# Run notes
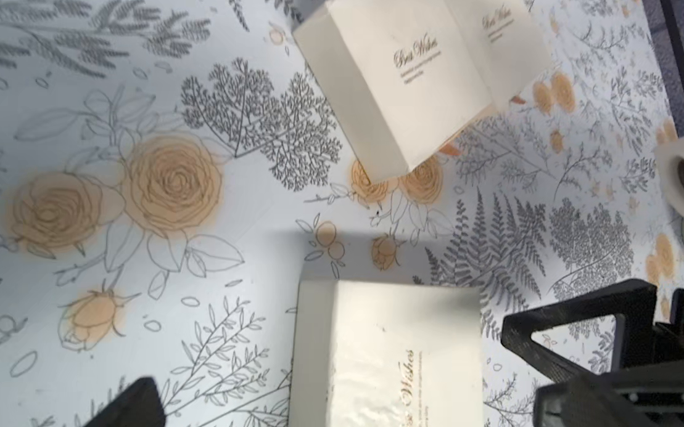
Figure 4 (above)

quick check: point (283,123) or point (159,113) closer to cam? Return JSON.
{"estimate": "point (159,113)"}
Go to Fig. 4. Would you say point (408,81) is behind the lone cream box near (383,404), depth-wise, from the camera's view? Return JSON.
{"estimate": true}
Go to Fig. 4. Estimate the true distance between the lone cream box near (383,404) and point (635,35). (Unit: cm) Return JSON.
{"estimate_cm": 56.8}
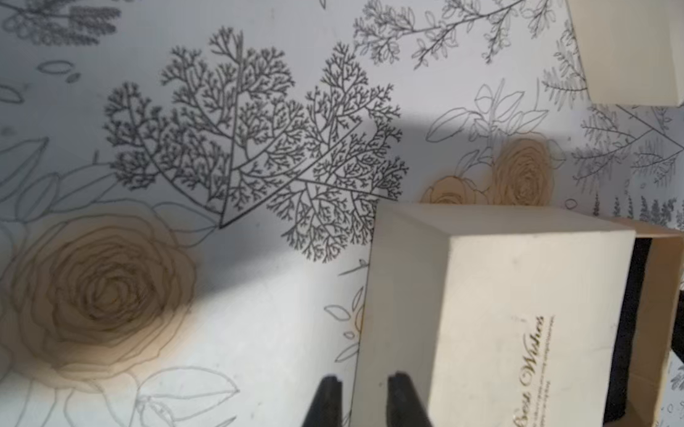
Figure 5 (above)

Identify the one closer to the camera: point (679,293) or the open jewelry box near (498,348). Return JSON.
{"estimate": "open jewelry box near (498,348)"}
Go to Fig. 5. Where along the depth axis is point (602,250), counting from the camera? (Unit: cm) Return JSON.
{"estimate_cm": 14.0}
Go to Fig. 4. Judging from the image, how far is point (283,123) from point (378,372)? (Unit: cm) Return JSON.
{"estimate_cm": 12.0}
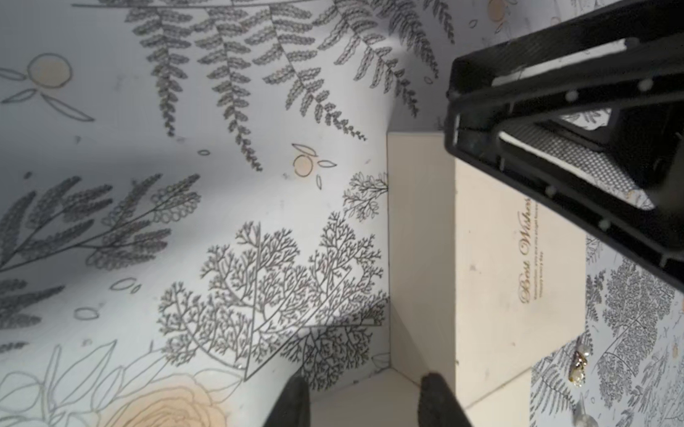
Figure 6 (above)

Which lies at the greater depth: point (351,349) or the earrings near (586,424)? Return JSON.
{"estimate": "earrings near (586,424)"}
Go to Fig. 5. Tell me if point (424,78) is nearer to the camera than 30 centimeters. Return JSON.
{"estimate": true}
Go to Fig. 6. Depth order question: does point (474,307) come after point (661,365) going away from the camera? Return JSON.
{"estimate": false}
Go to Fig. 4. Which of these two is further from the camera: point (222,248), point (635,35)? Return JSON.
{"estimate": "point (635,35)"}
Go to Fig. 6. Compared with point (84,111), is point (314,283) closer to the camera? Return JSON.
{"estimate": false}
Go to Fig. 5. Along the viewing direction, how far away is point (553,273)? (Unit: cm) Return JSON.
{"estimate_cm": 13.0}
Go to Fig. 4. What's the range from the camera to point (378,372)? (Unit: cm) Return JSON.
{"estimate_cm": 18.9}
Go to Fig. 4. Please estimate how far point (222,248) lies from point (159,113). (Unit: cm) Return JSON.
{"estimate_cm": 6.2}
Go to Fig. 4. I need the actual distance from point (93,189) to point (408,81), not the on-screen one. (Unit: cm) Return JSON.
{"estimate_cm": 15.5}
